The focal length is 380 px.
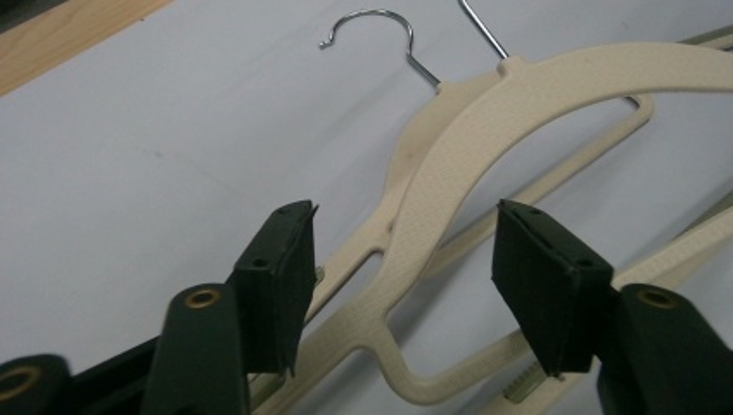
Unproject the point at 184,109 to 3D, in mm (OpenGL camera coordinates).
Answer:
(-95, 51, -194)

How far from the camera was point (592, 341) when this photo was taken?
0.072 meters

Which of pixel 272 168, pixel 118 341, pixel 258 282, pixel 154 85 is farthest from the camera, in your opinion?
pixel 154 85

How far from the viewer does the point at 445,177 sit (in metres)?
0.107

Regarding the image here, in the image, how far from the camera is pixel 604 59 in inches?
4.32

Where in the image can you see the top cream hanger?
(483, 147)

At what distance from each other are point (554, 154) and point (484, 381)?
106mm

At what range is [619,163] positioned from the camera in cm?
17.1

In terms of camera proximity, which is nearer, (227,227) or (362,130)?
(227,227)

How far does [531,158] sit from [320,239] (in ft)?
0.339

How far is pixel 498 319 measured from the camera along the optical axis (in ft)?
0.459

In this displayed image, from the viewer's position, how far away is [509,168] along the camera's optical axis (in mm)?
171

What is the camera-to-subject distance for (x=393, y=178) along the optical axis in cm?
16.8

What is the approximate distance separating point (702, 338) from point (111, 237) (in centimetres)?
19.2

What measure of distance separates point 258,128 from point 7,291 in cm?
12.2

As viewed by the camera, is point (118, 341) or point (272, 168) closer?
point (118, 341)

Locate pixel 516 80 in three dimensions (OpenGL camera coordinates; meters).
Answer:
(0.043, 0.037, -0.109)

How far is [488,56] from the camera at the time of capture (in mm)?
206
